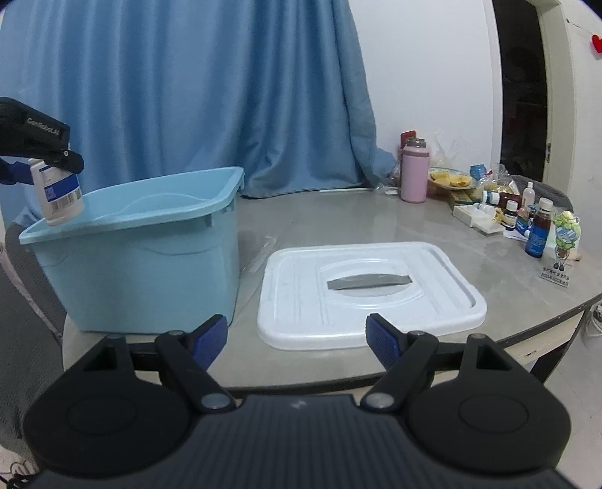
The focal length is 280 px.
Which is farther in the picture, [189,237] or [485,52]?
[485,52]

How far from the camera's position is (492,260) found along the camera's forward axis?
1.494ft

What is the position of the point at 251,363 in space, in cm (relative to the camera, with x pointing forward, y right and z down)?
(29.0, -5.6, 12.2)

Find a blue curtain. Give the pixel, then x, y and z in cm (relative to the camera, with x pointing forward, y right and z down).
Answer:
(188,94), at (72.5, -35.7, -49.9)

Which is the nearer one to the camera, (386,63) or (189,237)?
(189,237)

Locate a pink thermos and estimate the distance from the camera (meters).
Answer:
[414,173], 0.734 meters

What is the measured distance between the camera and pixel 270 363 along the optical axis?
290mm

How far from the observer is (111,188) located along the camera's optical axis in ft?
1.350

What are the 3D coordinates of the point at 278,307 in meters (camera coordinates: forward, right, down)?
(0.359, -0.030, 0.070)

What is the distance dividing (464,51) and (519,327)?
43.85 inches

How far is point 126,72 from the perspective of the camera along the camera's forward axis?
0.653 m

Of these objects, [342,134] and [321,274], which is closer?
[321,274]

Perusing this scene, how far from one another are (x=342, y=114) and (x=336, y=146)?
10.9 cm

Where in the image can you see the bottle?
[57, 192]

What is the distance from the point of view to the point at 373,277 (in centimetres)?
41.7

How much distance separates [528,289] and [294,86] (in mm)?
801

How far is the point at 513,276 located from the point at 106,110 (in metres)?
1.209

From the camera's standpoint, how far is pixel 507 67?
233.2cm

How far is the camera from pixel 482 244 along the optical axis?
51.7 centimetres

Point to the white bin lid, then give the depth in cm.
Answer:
(301, 301), 37.2 cm

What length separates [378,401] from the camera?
0.055m
